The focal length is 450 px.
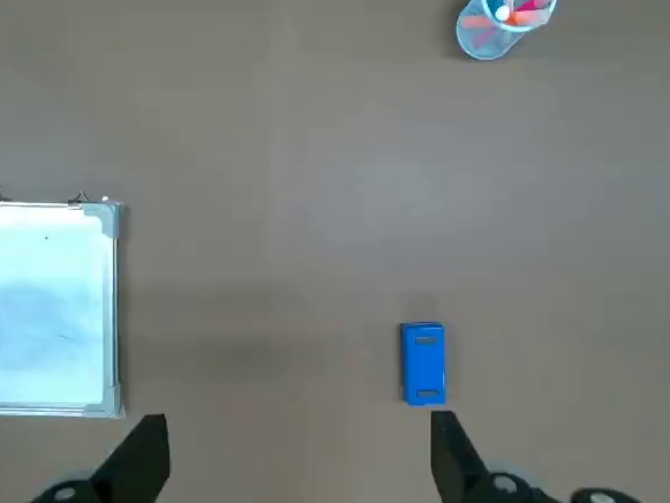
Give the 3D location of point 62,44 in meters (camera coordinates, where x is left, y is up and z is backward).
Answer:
(0.370, 0.281, -0.599)

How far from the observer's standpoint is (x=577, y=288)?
63.1 cm

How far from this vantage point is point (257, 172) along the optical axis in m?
0.61

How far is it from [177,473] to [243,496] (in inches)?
3.99

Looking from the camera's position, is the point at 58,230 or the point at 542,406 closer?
the point at 58,230

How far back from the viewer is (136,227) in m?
0.61

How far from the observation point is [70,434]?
61.9 cm

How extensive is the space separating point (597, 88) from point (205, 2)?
55.0 cm

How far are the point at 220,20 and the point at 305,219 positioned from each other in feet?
0.96

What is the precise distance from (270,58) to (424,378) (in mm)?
482

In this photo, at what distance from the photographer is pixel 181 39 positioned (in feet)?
1.98

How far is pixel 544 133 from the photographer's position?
62.2 centimetres

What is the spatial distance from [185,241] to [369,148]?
0.935 feet

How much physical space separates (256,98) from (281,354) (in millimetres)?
355

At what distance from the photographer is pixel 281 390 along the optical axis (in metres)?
0.63

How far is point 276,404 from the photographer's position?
0.63 m

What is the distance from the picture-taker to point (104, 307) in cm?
60.4

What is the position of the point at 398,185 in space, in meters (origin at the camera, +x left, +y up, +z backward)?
(-0.087, 0.091, -0.619)

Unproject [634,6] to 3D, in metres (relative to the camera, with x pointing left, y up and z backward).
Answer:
(-0.409, 0.334, -0.618)
